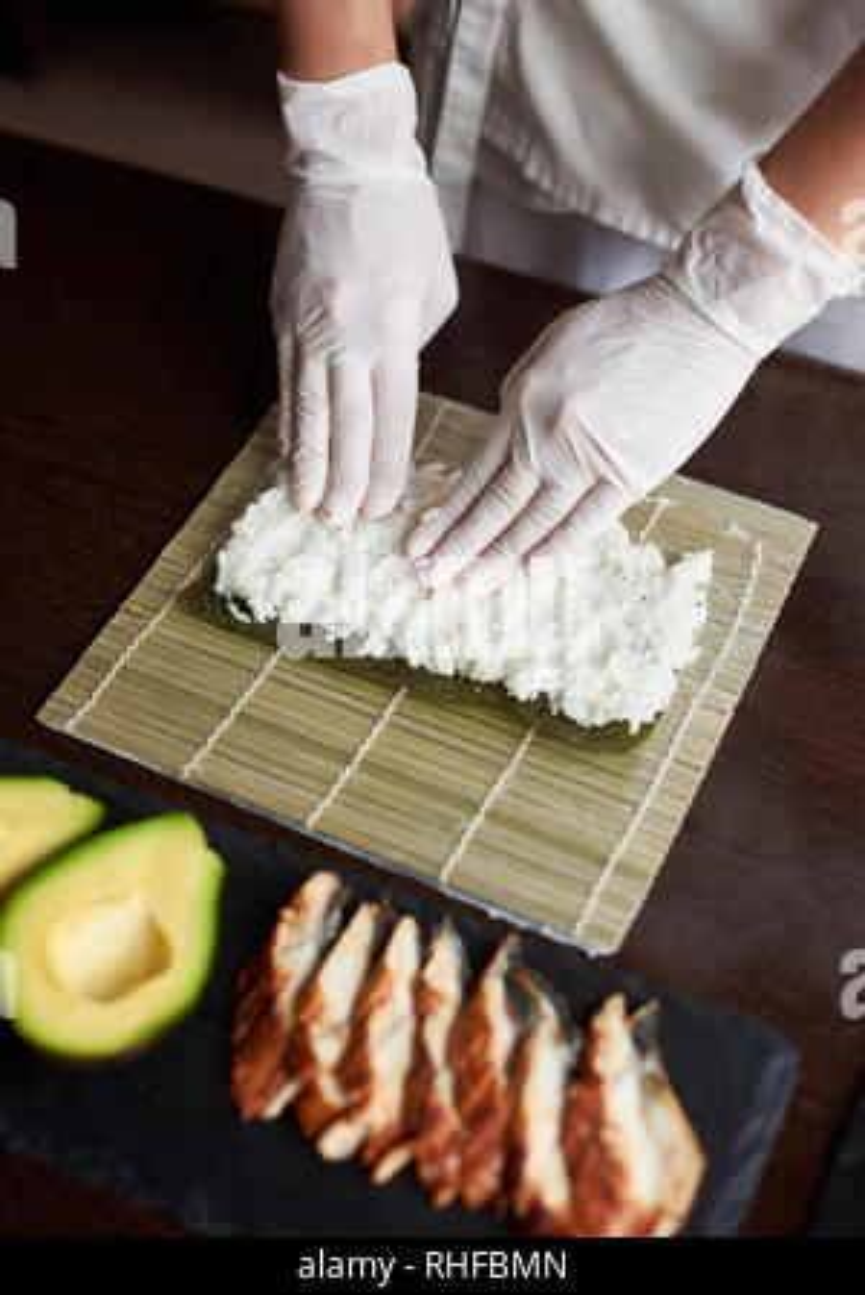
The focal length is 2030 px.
Operator: Next: overall length of the white sushi rice.
a. 11.5 cm
b. 19.3 cm
Robot: b
Operator: What distance separates the white latex glove near (353, 289) from the bamboo sushi mat near (433, 748)?
a. 19.4 cm
b. 13.4 cm
Robot: a
Operator: At what distance from the camera does the white latex glove near (353, 289) appear?
a. 83.3 cm
b. 138.6 cm
c. 230.5 cm
Robot: a
Operator: Longest side of the bamboo sushi mat — how long?
a. 26.3 cm
b. 12.2 cm
Robot: a
